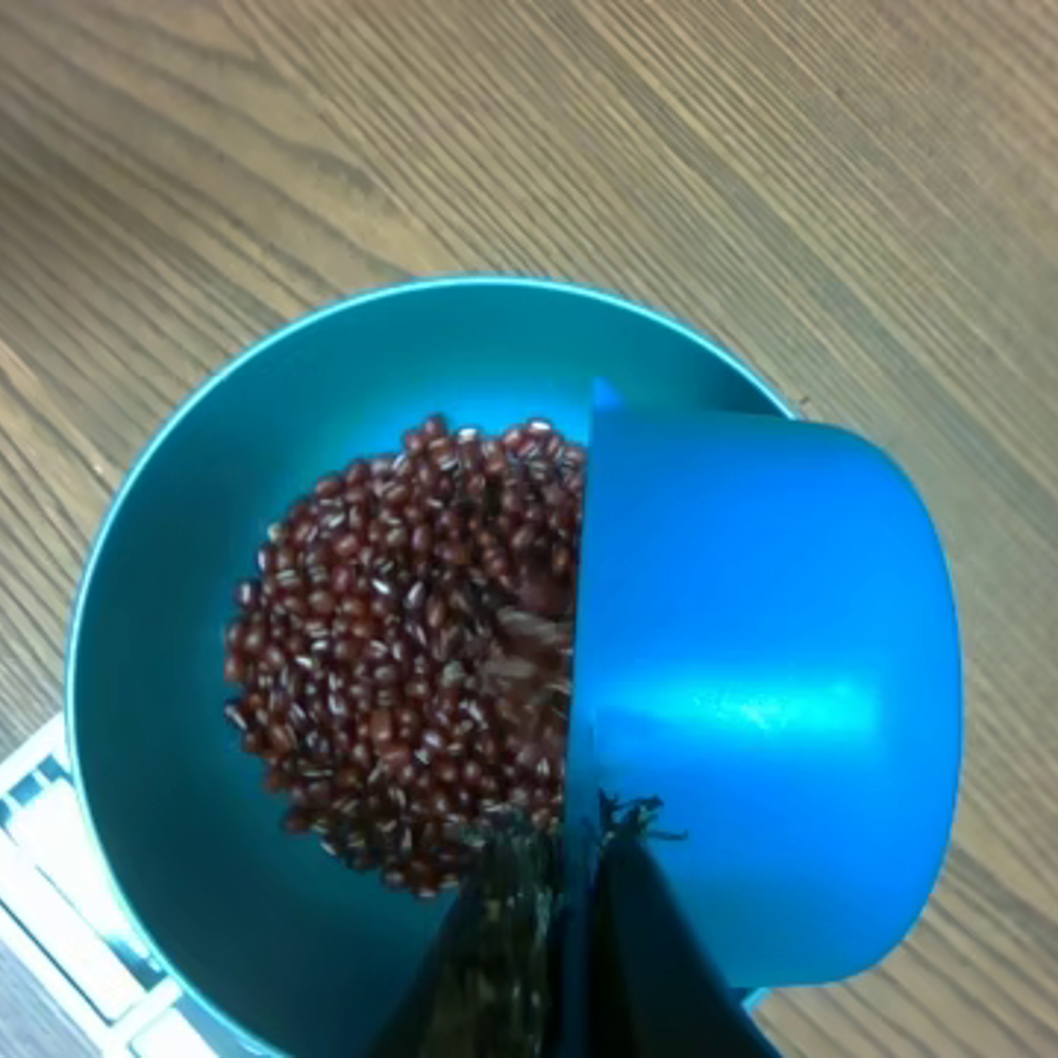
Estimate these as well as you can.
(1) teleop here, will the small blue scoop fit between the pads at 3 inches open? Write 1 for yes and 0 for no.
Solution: 1
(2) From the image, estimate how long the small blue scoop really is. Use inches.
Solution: 2.8 inches.
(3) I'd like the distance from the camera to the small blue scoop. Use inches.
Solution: 4.1 inches.
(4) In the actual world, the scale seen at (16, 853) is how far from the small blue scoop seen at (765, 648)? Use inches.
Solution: 9.8 inches.
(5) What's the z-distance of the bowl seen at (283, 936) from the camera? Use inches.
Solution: 8.4 inches.
